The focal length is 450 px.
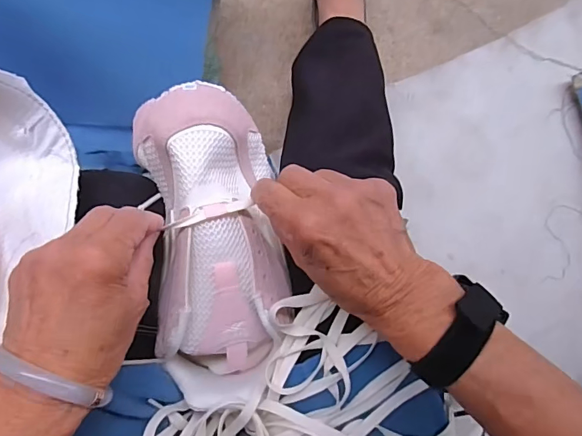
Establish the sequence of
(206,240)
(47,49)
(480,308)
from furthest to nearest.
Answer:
1. (47,49)
2. (206,240)
3. (480,308)

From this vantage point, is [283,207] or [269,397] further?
[269,397]

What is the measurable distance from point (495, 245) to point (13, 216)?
0.668 m

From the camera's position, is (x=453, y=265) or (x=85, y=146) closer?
(x=85, y=146)

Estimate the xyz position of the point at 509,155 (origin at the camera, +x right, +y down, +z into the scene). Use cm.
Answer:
(35.0, -10.0, 71.7)

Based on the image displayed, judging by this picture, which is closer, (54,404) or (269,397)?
(54,404)

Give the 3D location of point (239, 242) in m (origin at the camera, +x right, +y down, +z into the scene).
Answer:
(-0.036, 0.017, 0.315)

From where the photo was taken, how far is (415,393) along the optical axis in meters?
0.333

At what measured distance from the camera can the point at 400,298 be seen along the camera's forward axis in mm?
260

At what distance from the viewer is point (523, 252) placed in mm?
726

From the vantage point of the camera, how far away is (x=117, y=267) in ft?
0.777

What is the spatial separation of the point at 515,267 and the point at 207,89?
0.606 metres

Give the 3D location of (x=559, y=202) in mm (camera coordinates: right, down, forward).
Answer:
(444, -26, 738)

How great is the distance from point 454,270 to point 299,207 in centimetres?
52.1

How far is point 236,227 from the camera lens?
1.038 ft

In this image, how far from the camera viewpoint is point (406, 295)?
260mm

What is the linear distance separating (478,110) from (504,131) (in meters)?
0.054

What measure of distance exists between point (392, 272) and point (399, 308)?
0.070 ft

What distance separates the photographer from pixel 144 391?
31.7 cm

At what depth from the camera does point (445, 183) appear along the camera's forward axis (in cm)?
69.8

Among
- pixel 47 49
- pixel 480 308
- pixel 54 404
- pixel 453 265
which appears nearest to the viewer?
pixel 54 404

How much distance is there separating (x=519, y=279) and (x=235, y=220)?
582mm

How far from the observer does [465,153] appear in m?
0.704
